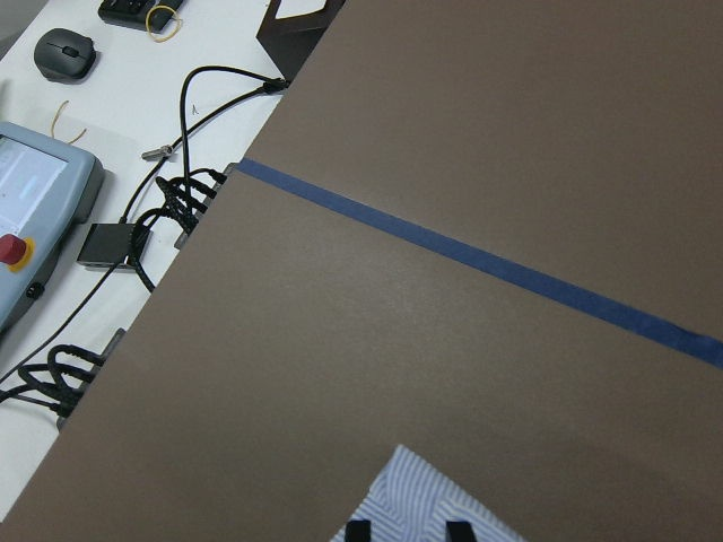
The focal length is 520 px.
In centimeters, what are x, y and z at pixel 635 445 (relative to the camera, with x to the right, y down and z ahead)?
(10.4, 6.7, 19.8)

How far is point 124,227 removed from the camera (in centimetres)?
51.2

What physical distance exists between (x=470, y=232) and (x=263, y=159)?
0.496ft

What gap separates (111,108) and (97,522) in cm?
51.3

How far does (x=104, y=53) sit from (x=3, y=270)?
1.116 ft

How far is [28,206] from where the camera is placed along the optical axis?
550 millimetres

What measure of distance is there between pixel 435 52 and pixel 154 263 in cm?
31.9

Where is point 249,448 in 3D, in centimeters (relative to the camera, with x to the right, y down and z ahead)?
(-5.7, 8.9, 25.9)

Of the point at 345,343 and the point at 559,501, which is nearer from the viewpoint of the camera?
the point at 559,501

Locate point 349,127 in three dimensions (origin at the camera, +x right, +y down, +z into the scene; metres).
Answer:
(-0.008, -0.088, 0.324)

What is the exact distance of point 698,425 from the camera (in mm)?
194

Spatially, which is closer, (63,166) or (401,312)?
(401,312)

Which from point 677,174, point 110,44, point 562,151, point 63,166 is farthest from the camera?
point 110,44

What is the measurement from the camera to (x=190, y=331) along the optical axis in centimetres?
30.4

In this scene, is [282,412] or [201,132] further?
[201,132]

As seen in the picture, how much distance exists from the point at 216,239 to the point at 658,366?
9.71 inches

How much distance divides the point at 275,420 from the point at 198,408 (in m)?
0.05

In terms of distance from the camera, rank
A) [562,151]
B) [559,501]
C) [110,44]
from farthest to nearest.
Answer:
[110,44], [562,151], [559,501]

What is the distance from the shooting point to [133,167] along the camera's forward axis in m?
0.57

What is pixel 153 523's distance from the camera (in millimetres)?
262

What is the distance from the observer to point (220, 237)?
1.069 ft

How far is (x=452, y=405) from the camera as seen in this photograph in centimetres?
23.0

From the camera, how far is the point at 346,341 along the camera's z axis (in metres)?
0.26
